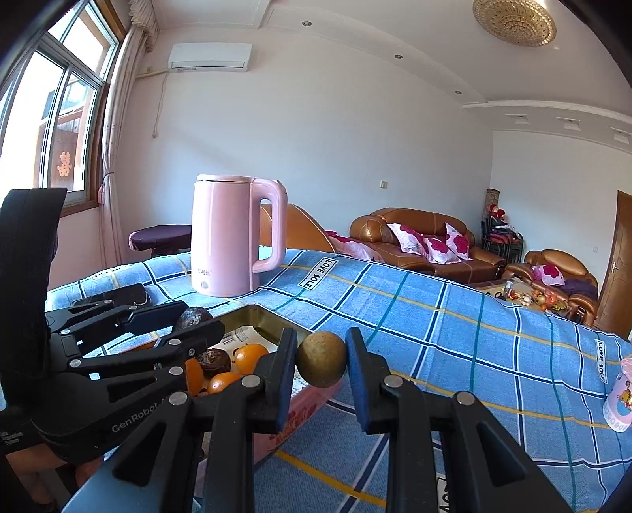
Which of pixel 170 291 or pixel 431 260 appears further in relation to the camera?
pixel 431 260

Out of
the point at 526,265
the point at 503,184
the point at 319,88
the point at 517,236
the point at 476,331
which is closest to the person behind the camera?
the point at 476,331

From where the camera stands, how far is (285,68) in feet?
5.973

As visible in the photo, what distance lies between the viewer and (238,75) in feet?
5.552

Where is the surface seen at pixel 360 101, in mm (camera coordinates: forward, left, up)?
(2231, -475, 1941)

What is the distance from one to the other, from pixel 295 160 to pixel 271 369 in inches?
96.11

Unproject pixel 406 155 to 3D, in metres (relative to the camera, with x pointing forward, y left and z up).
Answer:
(2.662, -1.102, 1.463)

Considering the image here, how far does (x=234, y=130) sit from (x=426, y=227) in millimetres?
2367

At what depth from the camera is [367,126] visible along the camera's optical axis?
236.9 centimetres

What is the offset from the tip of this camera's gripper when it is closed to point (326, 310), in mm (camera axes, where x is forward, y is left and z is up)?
(261, -11, -27)

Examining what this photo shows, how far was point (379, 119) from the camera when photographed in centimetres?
238.1

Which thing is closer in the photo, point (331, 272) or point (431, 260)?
point (331, 272)

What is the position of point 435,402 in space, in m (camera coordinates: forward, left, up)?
(0.065, -0.039, -0.043)

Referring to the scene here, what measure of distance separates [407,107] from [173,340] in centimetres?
340.0

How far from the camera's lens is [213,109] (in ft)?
5.718

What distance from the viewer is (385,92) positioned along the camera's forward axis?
7.493 ft

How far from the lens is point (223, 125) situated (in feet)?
6.043

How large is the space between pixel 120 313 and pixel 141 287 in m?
0.294

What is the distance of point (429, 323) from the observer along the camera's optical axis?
0.347 meters

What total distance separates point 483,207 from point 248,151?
12.764 feet

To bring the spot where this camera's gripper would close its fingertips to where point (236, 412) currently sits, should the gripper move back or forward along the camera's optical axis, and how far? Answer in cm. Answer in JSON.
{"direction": "back", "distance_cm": 7.0}

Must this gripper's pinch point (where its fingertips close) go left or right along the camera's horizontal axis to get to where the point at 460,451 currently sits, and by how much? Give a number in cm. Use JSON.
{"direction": "right", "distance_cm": 3.7}

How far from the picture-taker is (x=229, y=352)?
0.271 metres

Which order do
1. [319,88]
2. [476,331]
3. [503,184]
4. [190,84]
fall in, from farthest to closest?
1. [503,184]
2. [319,88]
3. [190,84]
4. [476,331]

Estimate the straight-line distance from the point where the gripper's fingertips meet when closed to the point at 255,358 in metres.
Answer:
0.135

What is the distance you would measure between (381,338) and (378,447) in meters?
0.175

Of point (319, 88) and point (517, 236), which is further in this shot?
point (517, 236)
